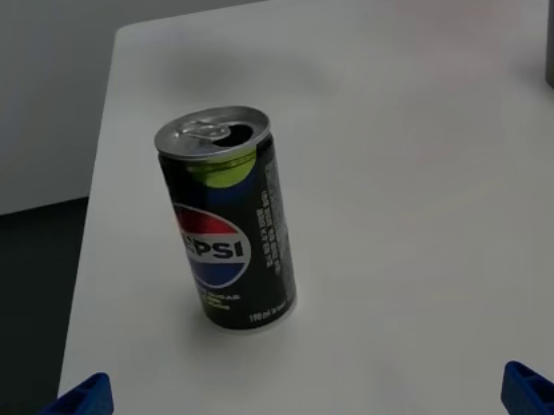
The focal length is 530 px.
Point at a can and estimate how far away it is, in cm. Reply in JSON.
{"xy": [223, 187], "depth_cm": 22.1}
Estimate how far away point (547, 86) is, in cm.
50.4
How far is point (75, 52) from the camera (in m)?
1.60
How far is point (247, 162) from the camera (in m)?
0.22
